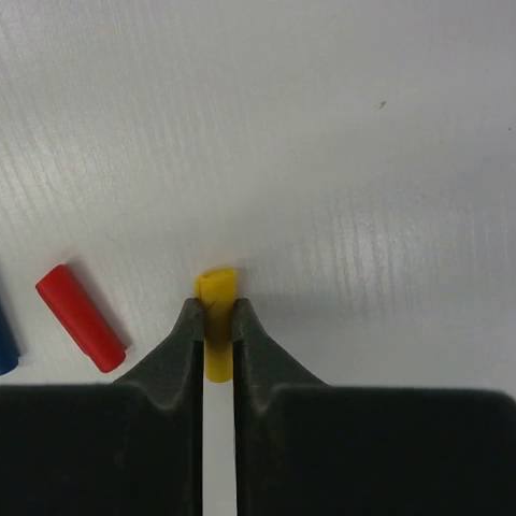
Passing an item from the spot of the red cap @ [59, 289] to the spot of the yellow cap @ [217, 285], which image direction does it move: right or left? right
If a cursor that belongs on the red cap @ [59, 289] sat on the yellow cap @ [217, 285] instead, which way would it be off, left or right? right
